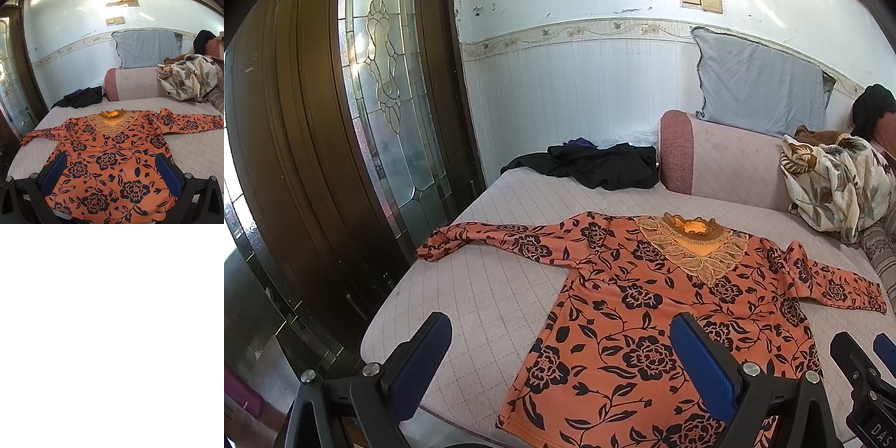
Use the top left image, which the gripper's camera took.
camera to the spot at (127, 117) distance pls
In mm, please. Approximately 529 millimeters.
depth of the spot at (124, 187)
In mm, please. Roughly 229 millimeters from the viewpoint.
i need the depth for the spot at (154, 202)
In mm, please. Maybe 175 millimeters.
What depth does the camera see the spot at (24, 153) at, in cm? The camera is 40.2 centimeters from the spot at (24, 153).
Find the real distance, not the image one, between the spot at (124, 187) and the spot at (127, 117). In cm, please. approx 34.8 centimeters
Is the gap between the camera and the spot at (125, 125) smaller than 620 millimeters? yes
